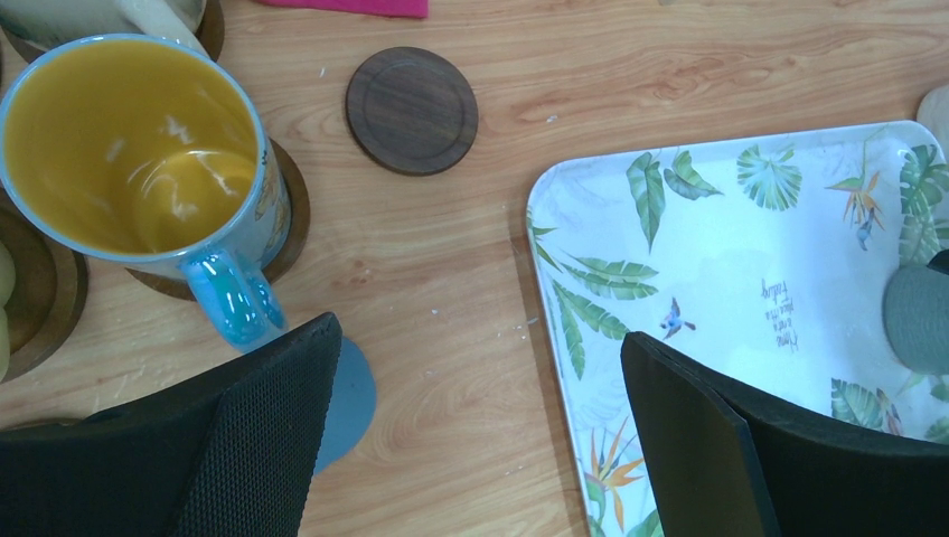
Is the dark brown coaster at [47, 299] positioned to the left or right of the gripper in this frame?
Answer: The dark brown coaster at [47, 299]? left.
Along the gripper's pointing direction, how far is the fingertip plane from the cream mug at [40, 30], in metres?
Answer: Estimated 0.129 m.
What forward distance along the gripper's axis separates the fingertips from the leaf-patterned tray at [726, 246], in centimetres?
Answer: 18.9 cm or so.
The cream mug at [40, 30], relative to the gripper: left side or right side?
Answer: Left, I think.
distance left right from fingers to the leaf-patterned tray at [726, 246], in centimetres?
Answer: Estimate: 19.4 cm right.
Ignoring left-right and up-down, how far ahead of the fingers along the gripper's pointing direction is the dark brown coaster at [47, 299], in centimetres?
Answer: 6.6 cm forward.
